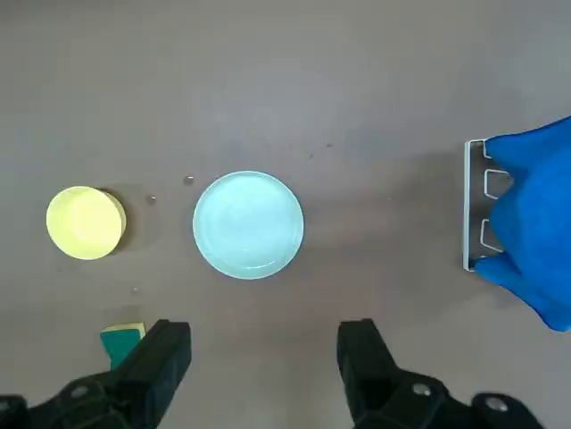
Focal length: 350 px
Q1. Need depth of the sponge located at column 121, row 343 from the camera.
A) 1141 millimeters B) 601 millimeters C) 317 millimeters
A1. B

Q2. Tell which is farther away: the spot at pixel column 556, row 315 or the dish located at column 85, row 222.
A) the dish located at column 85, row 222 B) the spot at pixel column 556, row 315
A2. A

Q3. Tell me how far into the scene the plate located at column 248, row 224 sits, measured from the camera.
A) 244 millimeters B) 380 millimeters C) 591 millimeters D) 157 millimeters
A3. C

